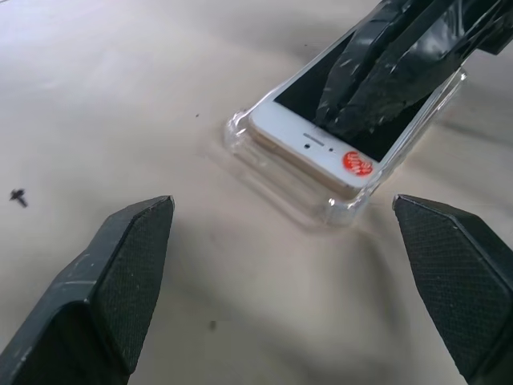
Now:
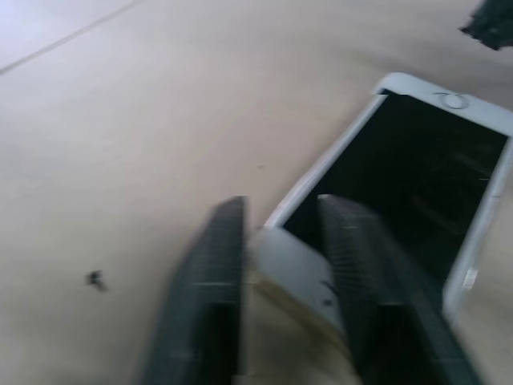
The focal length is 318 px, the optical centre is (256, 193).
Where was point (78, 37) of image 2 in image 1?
out of view
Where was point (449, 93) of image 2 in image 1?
hidden
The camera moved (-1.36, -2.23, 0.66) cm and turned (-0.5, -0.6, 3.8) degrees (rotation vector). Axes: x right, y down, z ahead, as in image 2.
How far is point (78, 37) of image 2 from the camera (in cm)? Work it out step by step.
Same point in image 1: out of view, so can't triangulate
Depth ≈ 17.1 cm
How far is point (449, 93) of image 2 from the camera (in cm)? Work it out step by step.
Same point in image 1: hidden, so can't triangulate
Depth ≈ 14.5 cm
